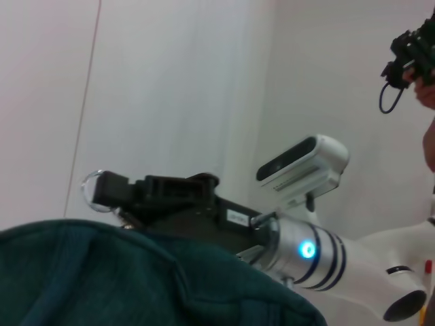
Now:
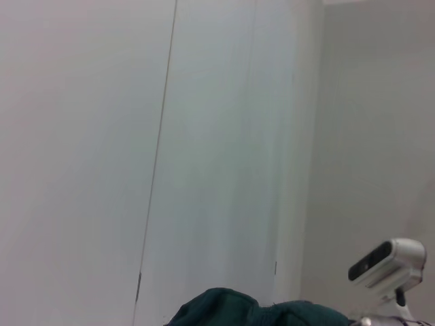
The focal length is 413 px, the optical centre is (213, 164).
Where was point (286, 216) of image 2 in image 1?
[229, 177]
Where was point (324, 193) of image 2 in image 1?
[268, 157]
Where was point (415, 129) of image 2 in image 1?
[360, 96]
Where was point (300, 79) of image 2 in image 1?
[250, 35]
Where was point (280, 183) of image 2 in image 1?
[224, 142]
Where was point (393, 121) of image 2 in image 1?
[339, 87]
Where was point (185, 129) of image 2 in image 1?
[118, 69]
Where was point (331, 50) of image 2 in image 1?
[283, 9]
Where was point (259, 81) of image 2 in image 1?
[206, 30]
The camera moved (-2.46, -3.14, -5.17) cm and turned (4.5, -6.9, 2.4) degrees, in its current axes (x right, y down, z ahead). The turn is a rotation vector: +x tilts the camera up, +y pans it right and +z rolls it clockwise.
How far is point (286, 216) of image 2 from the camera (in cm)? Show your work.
Same point in image 1: (229, 177)
Lens distortion: small
Without the rotation = (229, 177) rotated by (-4.5, 6.9, -2.4) degrees = (281, 208)
Disparity in y = 208 - 216 = -8 px, too small to triangulate
Depth ≈ 133.6 cm
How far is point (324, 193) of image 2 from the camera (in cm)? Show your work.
Same point in image 1: (268, 157)
Lens distortion: small
Without the rotation = (268, 157) rotated by (-4.5, 6.9, -2.4) degrees = (320, 186)
Disparity in y = 186 - 193 = -7 px, too small to triangulate
Depth ≈ 155.5 cm
